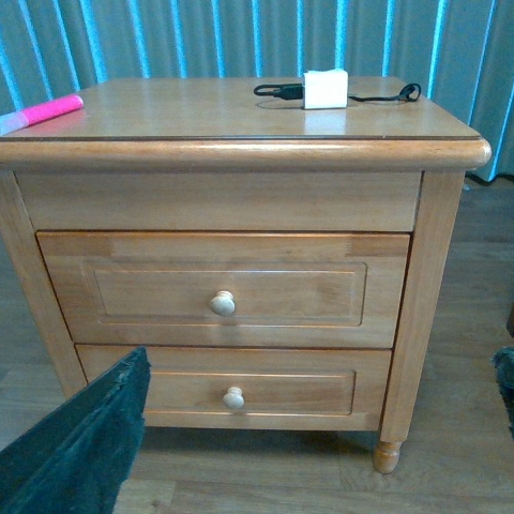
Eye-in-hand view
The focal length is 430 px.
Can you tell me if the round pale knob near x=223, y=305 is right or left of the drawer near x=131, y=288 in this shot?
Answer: right
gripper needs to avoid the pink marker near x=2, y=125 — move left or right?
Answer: right
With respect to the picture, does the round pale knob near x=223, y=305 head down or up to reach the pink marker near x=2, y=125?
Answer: up
